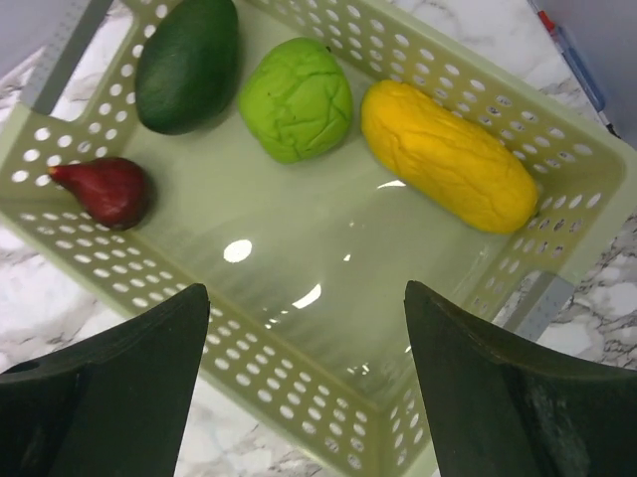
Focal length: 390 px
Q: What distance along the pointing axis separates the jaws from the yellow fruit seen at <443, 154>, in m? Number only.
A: 0.095
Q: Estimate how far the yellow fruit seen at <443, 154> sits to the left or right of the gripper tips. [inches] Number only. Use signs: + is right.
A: +2.9
